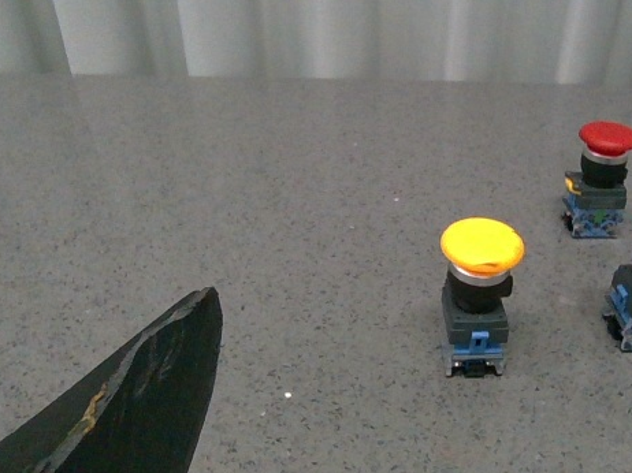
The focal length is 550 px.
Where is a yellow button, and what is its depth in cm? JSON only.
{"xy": [483, 246], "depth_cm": 25.2}
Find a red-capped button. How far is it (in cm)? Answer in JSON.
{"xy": [608, 137], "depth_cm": 35.3}
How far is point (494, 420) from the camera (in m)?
0.25
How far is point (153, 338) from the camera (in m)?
0.08
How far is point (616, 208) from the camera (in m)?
0.37
